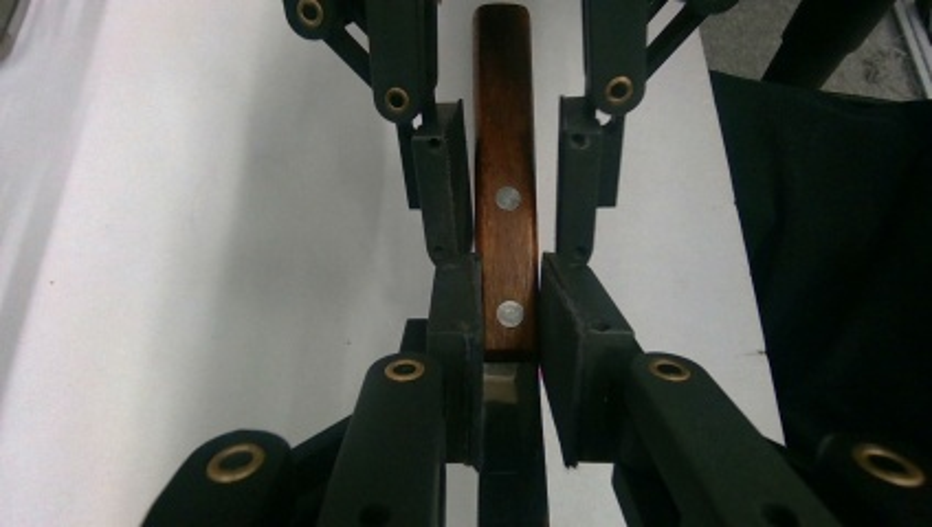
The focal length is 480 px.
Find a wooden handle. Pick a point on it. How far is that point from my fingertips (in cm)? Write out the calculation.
Where the fingertips would meet: at (506, 295), depth ≈ 11.4 cm
Wooden handle: at (506, 227), depth ≈ 9.6 cm
Forward = object depth - fingertip depth = 9.6 - 11.4 = -1.8 cm
Right of the fingertips ≈ -0.1 cm
Down from the fingertips ≈ -1.5 cm
Straight-line distance = sqrt(forward^2 + right^2 + down^2) = sqrt((-1.8)^2 + (-0.1)^2 + (-1.5)^2) = 2.3 cm
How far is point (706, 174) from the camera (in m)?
0.167
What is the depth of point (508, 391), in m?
0.090
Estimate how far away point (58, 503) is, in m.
0.138
